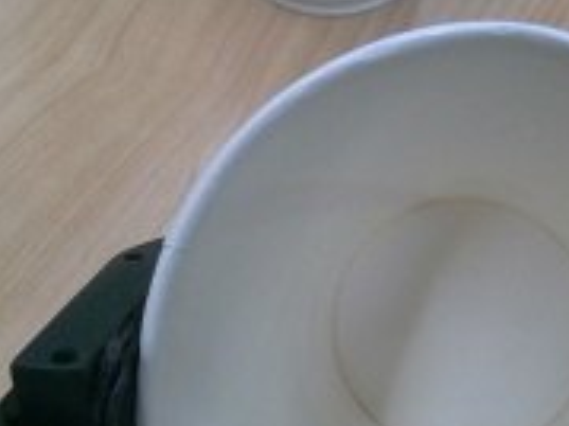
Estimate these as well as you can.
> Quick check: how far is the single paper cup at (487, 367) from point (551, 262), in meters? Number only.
0.020
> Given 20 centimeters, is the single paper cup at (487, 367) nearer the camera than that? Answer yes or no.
Yes
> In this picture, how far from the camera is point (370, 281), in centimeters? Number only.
11.2
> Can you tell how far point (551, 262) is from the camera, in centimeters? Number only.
10.3
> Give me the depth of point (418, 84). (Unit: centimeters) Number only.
7.9
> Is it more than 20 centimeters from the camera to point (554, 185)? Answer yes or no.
No
